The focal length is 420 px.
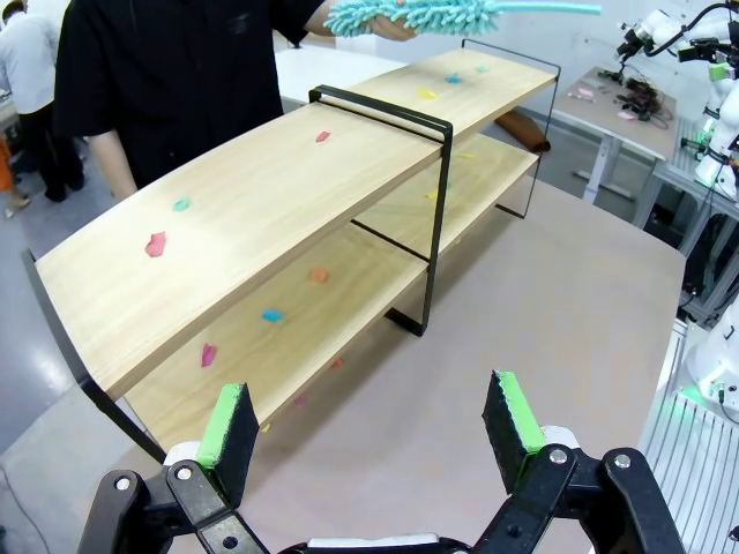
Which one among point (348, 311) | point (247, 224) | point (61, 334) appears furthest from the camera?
point (348, 311)

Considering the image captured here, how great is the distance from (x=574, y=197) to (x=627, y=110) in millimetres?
1212

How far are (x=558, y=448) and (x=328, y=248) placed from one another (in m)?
0.509

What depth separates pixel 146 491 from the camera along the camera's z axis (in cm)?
8.4

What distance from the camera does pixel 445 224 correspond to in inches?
24.46

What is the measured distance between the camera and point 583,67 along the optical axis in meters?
2.594

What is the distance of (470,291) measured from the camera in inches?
29.24

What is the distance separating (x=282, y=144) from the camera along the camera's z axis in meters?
0.426

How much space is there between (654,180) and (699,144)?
421 mm

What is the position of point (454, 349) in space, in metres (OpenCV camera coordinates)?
(0.137, 0.106, 0.658)

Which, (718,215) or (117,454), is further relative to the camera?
(718,215)

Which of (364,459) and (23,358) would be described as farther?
(23,358)

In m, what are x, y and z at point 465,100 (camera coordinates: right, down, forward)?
(0.132, -0.248, 0.524)

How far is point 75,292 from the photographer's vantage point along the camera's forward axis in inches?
11.17

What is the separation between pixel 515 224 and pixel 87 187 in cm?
280.6

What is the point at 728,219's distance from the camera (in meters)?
1.658

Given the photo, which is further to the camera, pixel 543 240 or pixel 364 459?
pixel 543 240

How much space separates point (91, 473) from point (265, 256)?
1.491m

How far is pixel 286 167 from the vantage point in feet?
1.290

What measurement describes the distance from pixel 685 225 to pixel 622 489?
254.7 centimetres

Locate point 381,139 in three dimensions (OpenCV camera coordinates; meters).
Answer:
(0.013, -0.154, 0.430)

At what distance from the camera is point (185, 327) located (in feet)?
0.865

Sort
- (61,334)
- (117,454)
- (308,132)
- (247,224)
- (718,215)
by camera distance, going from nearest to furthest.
(61,334), (247,224), (308,132), (117,454), (718,215)
